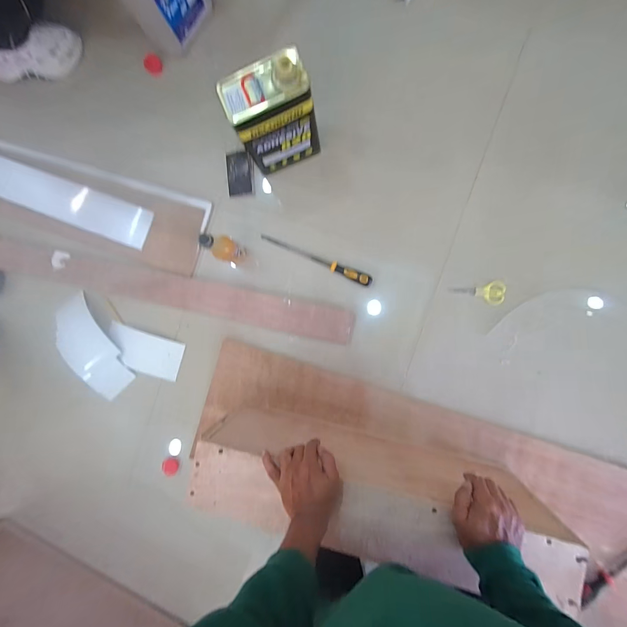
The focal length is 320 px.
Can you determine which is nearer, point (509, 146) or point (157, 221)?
point (509, 146)

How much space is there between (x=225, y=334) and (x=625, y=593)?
1.079m

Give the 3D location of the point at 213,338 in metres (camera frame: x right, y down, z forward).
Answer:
(-0.261, 0.065, 0.838)

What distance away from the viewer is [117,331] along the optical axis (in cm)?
86.8

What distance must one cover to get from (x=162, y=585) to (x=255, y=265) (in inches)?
32.87

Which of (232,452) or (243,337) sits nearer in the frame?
(232,452)

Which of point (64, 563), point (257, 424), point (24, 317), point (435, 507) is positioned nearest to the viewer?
point (435, 507)

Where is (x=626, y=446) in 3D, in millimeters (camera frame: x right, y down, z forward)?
(727, 309, 747)

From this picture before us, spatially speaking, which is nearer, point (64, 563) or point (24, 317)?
point (64, 563)

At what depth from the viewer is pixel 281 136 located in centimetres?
68.8

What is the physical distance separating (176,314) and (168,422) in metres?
0.288

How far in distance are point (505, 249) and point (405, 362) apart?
366mm

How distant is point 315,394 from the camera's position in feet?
2.620

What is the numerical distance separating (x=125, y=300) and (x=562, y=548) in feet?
3.417

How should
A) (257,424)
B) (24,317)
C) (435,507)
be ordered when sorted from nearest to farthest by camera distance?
(435,507), (257,424), (24,317)

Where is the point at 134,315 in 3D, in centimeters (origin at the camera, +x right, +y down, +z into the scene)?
(-48.0, 0.6, 86.3)

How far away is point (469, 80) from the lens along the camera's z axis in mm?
841

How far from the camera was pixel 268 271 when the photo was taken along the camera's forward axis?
0.800m

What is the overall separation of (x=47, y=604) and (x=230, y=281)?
862mm

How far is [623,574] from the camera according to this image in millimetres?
708

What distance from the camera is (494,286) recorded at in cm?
76.5

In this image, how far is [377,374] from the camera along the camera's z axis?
0.803 m

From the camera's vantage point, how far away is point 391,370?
800 mm
